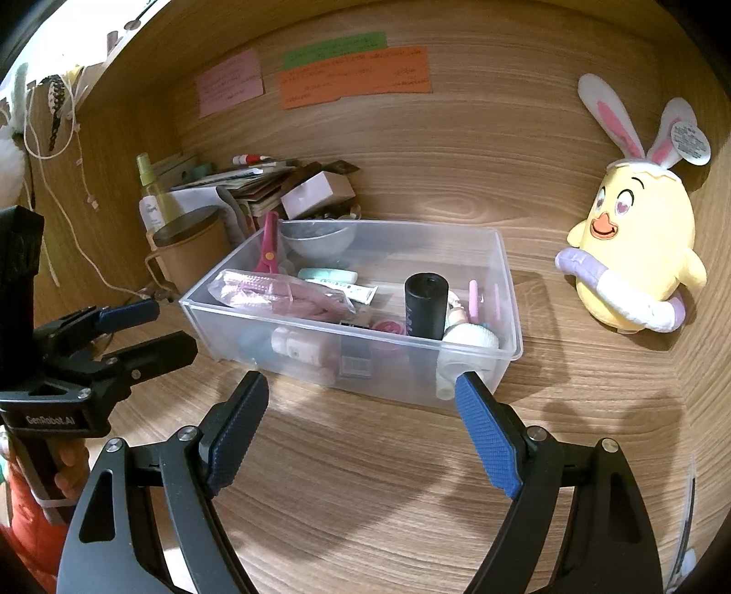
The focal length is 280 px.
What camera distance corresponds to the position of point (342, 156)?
0.348 metres

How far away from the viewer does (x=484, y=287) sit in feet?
0.918

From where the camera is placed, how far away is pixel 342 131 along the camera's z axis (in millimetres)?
324

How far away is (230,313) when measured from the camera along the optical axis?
19.0 centimetres

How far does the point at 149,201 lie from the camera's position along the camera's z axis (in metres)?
0.281

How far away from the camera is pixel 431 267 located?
292mm

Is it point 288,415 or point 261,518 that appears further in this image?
point 288,415

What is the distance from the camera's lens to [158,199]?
0.285 meters

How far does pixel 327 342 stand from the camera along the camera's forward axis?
0.176 metres

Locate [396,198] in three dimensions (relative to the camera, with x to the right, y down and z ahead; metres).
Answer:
(0.049, -0.142, 0.361)

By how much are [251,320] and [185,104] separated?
48.3 cm

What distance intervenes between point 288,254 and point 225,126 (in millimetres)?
272

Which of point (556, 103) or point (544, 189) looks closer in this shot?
point (556, 103)

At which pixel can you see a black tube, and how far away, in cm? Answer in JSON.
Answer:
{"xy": [425, 305], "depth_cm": 15.8}

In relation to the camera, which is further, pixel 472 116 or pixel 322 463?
pixel 472 116

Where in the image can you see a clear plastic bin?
[475, 256]

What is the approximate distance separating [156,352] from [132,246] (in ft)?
1.373

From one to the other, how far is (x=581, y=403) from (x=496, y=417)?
0.166 m

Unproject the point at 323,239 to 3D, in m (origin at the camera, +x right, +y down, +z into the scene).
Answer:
(-0.042, -0.074, 0.316)
